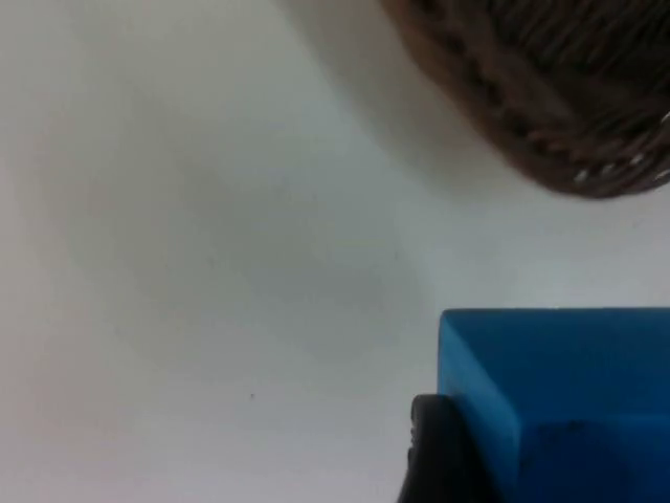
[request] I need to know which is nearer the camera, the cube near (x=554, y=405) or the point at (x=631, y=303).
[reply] The cube near (x=554, y=405)
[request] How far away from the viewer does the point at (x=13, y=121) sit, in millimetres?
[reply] 225 mm
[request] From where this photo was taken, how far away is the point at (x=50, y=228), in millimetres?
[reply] 228 mm
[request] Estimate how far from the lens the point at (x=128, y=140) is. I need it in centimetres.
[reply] 22.7 cm
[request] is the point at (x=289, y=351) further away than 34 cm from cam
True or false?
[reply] False
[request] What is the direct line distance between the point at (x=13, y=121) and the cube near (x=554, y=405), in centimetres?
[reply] 21.2 cm
